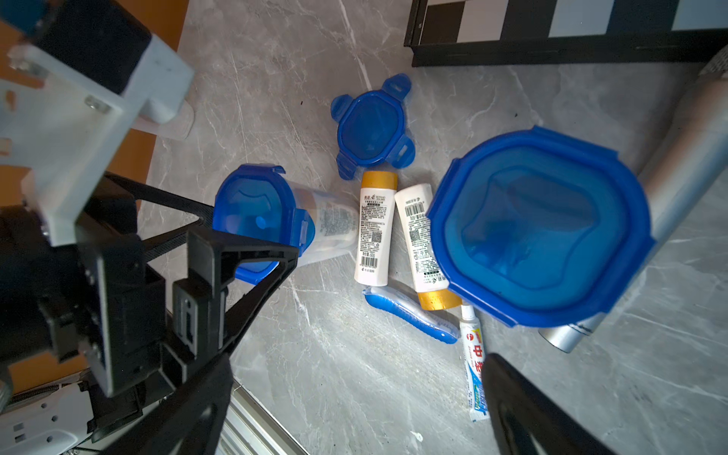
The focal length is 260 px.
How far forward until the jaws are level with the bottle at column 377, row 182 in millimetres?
about 208 mm
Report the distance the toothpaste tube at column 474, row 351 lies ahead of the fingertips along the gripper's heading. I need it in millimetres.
about 103 mm
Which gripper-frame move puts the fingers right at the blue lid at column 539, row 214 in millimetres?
right 83 mm / up 39 mm / forward 43 mm
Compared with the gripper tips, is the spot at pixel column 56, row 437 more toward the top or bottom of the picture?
bottom
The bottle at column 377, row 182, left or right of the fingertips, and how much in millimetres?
right 22 mm
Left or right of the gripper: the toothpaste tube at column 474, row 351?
right
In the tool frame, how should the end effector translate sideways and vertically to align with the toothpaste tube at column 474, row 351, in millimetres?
right 111 mm / down 123 mm
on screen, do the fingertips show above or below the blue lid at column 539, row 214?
below
